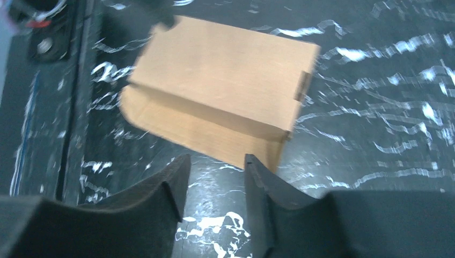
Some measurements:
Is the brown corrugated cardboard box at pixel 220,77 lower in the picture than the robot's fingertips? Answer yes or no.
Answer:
No.
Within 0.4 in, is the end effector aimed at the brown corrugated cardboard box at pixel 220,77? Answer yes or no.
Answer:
No.
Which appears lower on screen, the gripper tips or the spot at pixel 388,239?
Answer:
The spot at pixel 388,239.
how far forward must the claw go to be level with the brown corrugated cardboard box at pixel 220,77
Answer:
Roughly 11.2 cm.
